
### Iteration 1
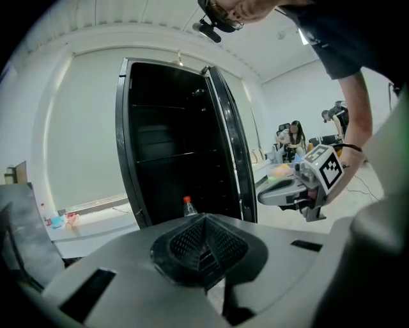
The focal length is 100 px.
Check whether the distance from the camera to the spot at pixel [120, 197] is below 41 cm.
No.

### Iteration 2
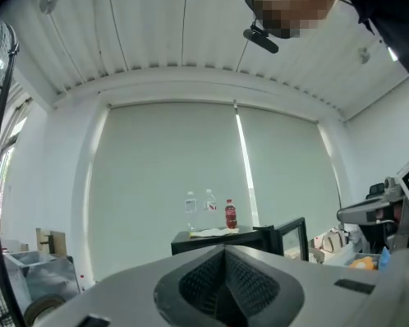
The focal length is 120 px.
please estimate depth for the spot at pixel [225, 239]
Approx. 39.1 cm.
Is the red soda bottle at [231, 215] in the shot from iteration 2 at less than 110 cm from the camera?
Yes.
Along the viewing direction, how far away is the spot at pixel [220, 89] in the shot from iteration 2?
Approx. 163.5 cm.
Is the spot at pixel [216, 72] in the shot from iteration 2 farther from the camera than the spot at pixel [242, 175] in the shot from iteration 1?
Yes.
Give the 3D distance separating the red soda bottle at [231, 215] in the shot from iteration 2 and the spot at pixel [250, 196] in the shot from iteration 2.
Approx. 67.9 cm.
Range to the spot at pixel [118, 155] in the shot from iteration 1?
Approx. 18.1 cm.
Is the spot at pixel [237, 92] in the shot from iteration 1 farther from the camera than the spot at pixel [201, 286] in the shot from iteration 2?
Yes.
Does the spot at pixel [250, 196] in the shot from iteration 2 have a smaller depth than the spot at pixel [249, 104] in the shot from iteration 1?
Yes.
